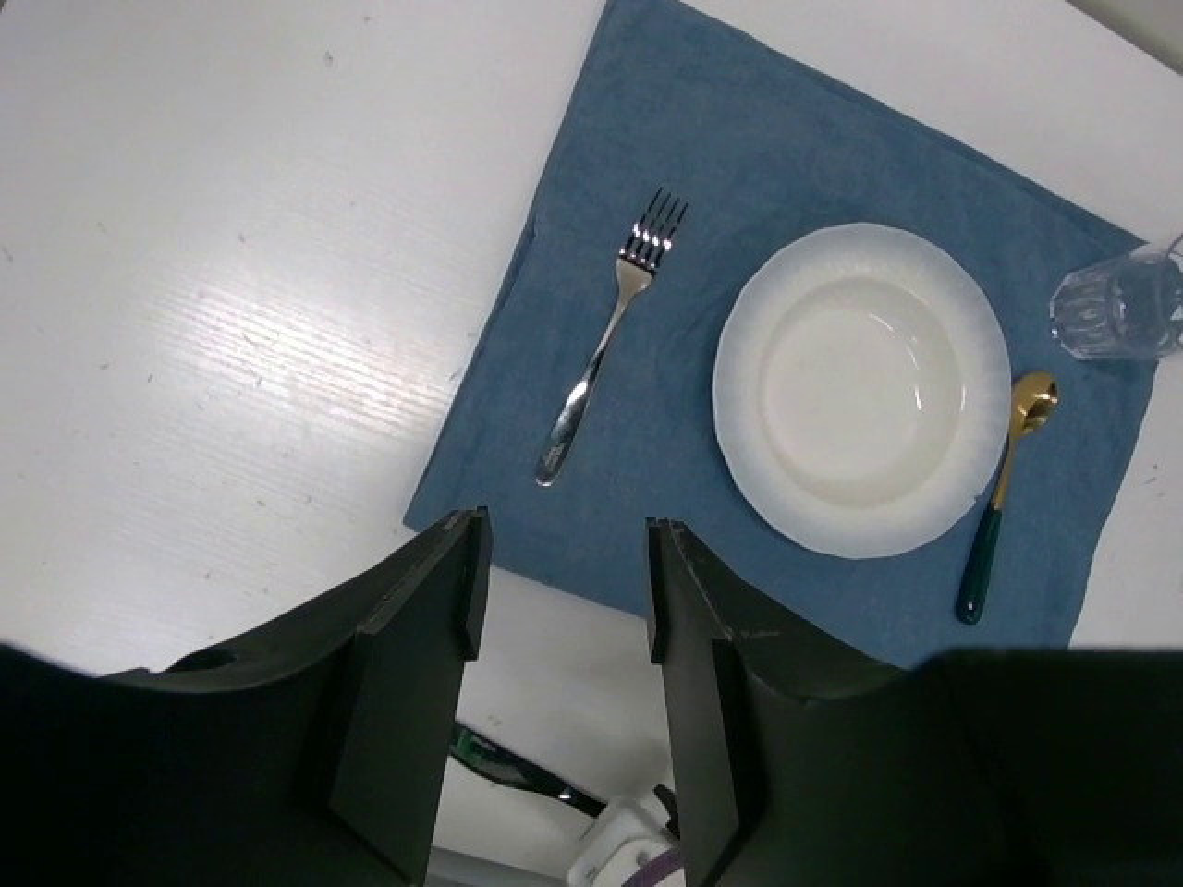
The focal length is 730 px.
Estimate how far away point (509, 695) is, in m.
0.44
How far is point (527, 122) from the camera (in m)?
0.44
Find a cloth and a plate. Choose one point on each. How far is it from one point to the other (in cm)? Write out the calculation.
Cloth: pixel (688, 106), depth ≈ 45.1 cm
Plate: pixel (860, 392), depth ≈ 48.0 cm
Difference in the image plane ≈ 21.2 cm
Depth difference = 48.0 - 45.1 = 2.9 cm
Distance = sqrt(difference in the image plane^2 + depth difference^2) = sqrt(21.2^2 + 2.9^2) = 21.4 cm
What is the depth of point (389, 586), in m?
0.10
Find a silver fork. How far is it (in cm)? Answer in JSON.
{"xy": [651, 239], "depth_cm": 45.1}
